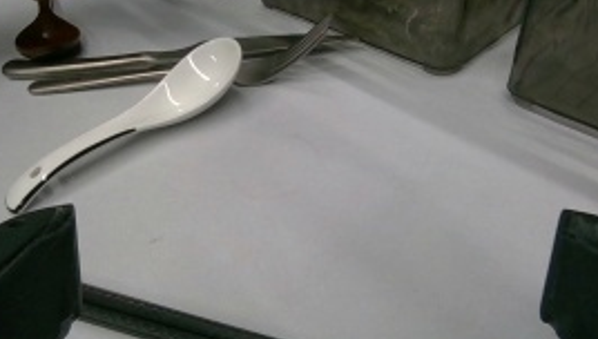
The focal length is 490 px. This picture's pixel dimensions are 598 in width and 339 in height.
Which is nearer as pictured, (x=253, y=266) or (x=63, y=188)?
(x=253, y=266)

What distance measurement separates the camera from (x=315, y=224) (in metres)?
0.19

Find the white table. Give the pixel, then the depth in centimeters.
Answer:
(369, 217), 18.5 centimeters

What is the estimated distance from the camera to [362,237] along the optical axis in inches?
7.02

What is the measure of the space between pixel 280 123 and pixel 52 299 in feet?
0.54

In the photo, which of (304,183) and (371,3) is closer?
(304,183)

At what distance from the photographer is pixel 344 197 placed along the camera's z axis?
0.633 ft

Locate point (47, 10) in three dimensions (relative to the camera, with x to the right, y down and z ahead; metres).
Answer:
(-0.177, -0.112, 0.330)

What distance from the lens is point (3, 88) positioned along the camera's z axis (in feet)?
0.99

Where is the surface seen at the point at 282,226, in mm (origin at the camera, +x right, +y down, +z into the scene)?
(-7, 22, 187)

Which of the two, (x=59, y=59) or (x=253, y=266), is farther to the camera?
(x=59, y=59)

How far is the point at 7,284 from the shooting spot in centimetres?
6.4

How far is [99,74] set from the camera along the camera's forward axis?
0.29 meters

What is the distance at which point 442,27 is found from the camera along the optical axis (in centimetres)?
22.4

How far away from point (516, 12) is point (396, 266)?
15.7 cm

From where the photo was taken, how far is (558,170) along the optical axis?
18.8 cm

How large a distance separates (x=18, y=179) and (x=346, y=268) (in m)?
0.16
